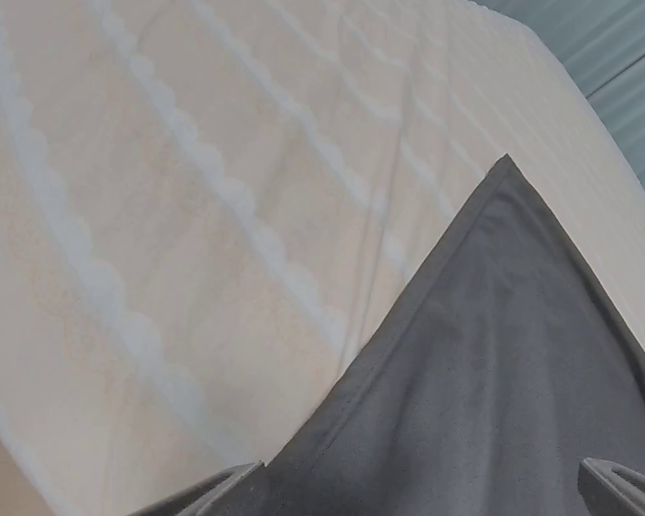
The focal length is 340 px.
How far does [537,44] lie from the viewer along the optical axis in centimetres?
87.5

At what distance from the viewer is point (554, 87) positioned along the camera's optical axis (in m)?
0.703

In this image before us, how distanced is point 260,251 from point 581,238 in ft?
1.338

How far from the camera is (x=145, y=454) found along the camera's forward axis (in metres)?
0.123

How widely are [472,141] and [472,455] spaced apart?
0.303 meters

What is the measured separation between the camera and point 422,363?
185mm

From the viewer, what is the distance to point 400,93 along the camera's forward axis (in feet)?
1.006

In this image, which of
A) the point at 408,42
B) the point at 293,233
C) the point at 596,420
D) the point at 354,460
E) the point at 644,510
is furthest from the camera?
the point at 408,42

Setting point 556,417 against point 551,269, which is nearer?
point 556,417

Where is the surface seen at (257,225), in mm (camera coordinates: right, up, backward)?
(-35, 17, -186)

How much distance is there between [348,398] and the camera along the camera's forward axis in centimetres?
16.0

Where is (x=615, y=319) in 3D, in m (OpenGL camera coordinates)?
(0.327, -0.064, -0.287)

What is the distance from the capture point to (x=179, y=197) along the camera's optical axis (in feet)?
0.574

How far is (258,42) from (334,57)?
69 mm

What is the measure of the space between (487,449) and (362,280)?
131mm

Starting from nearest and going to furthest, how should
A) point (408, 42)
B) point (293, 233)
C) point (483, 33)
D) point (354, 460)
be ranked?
point (354, 460) → point (293, 233) → point (408, 42) → point (483, 33)

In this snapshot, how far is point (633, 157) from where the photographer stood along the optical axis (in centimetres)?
103.0

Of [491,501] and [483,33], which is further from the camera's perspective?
[483,33]

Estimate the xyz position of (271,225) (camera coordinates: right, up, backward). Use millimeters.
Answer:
(-28, 17, -189)

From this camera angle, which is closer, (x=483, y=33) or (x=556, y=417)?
(x=556, y=417)

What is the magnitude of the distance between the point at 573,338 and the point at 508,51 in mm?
675

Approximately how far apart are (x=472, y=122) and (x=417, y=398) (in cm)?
31.8

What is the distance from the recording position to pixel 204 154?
19.1cm
